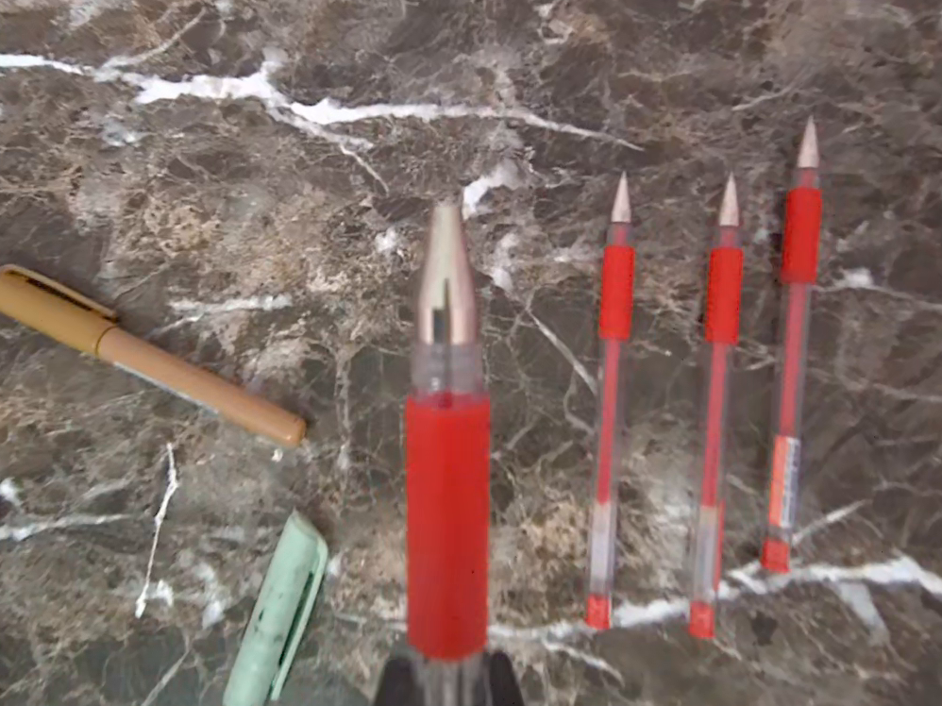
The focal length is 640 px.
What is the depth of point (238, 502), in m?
0.22
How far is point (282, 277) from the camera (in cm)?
23.6
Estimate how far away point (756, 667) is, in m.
0.20
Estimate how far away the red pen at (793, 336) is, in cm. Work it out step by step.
True span ≈ 13.7 cm
Endpoints: (774, 572), (811, 120)
Span in the image = √((811 − 774)² + (572 − 120)²) = 454 px
Depth = focal length × true span / span in the image = 640 × 13.7 / 454 = 19.3 cm
